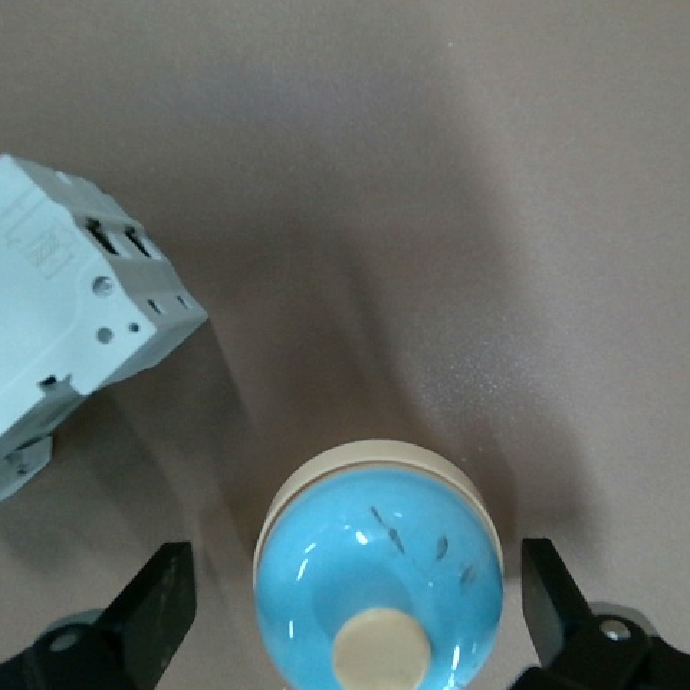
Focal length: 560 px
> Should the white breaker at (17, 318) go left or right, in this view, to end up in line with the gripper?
Right.
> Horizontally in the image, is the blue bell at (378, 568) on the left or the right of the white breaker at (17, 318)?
Right.
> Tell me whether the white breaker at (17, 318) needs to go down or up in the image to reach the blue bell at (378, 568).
Down.
